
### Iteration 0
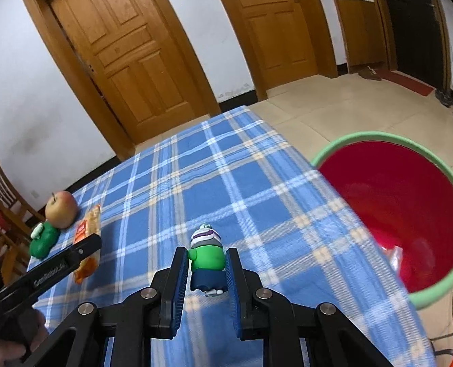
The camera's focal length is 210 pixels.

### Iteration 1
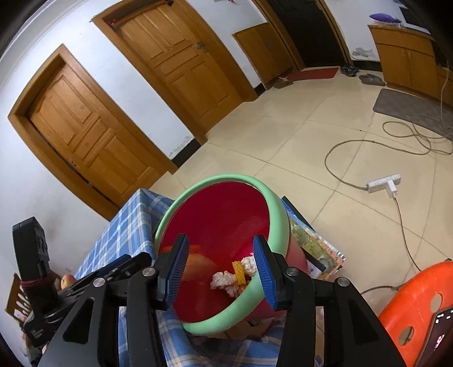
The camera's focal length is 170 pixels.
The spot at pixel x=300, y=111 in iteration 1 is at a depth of 1.26 metres.
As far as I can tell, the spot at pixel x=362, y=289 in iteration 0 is 0.12 metres from the camera.
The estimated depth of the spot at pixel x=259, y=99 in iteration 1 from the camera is 1.88 metres.
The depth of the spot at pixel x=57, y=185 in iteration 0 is 1.60 metres.
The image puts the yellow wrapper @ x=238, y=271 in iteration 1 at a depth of 0.37 metres.
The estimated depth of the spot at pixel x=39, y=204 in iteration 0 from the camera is 1.61 metres.
